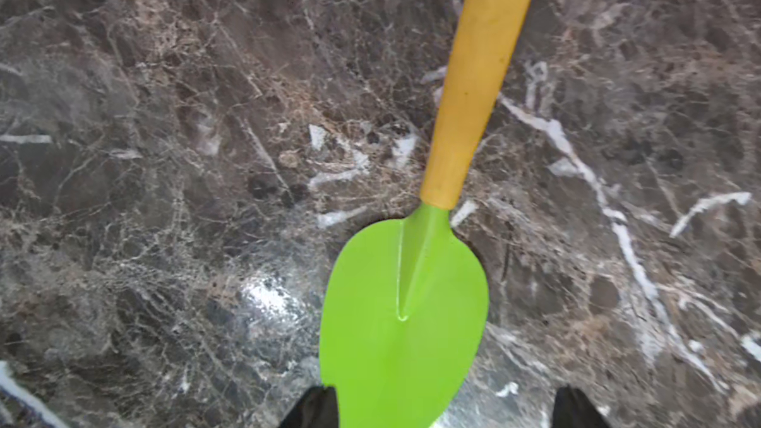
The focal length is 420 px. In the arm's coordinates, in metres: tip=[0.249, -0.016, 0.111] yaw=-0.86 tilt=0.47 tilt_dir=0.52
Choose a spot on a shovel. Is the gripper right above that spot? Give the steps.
Shovel: pixel (405, 303)
Spot straight below the gripper: (423, 287)
Gap right in the image ≈ -0.008 m
Gap up in the image ≈ -0.006 m
Image right, in the arm's axes = (cos(yaw), sin(yaw)) = (cos(-0.86), sin(-0.86)) = (0.652, -0.758)
Image up, in the arm's axes = (-sin(yaw), cos(yaw)) = (0.758, 0.652)
Move = gap right * image right + gap up * image up = -0.008 * (0.652, -0.758) + (-0.006) * (0.758, 0.652) = (-0.010, 0.002) m
New position = tip + move = (0.249, -0.016) + (-0.010, 0.002) = (0.239, -0.014) m
Length of the move = sqrt((-0.010)^2 + 0.002^2) = 0.010 m
Lined up (within 0.02 m)? 0.010 < 0.02, so yes
